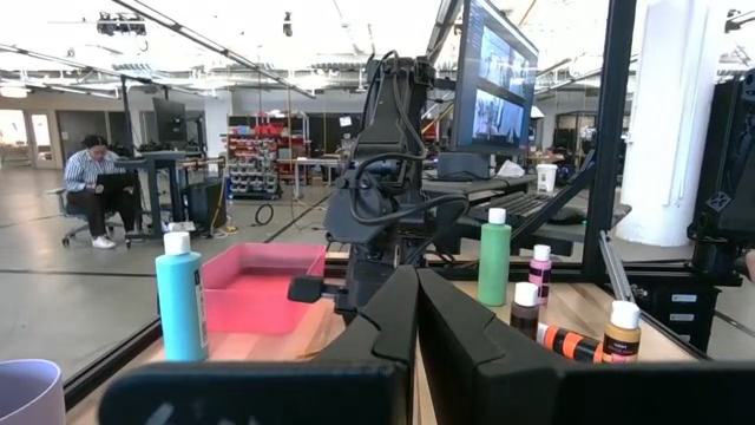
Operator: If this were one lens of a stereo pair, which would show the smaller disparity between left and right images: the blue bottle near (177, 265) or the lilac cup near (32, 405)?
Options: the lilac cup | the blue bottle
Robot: the blue bottle
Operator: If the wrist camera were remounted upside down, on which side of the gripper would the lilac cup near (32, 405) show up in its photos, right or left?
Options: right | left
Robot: right
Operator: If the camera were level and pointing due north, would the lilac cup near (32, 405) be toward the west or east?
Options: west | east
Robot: west
